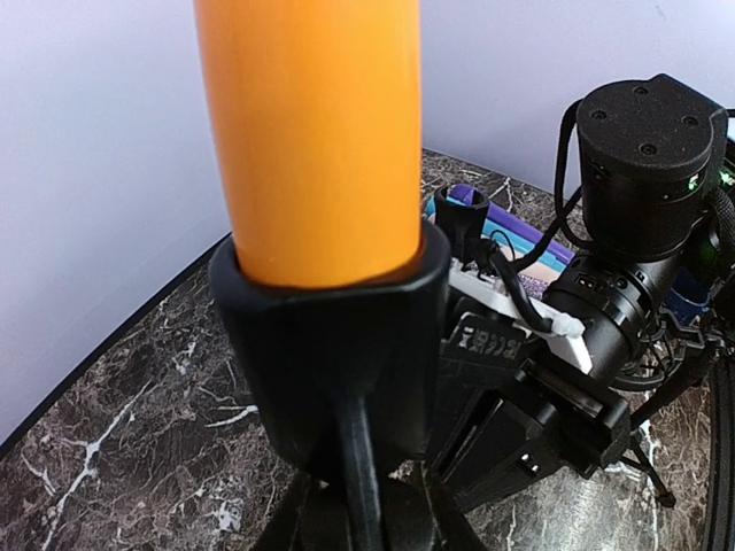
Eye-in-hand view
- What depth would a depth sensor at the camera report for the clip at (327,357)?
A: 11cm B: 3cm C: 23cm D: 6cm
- D: 6cm
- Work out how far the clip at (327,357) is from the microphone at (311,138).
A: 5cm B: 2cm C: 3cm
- C: 3cm
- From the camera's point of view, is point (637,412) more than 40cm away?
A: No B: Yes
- A: No
